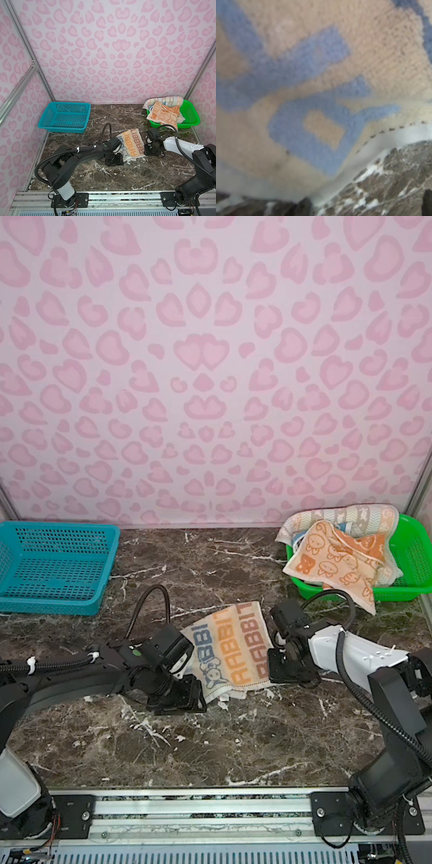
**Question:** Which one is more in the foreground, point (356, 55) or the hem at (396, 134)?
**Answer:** point (356, 55)

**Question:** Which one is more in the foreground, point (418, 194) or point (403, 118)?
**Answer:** point (403, 118)

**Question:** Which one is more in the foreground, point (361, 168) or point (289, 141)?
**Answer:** point (289, 141)

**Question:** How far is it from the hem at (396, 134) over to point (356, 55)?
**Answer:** 4.9 centimeters

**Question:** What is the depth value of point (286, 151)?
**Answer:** 8.6 centimeters

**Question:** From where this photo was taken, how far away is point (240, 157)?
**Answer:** 8.3 centimeters

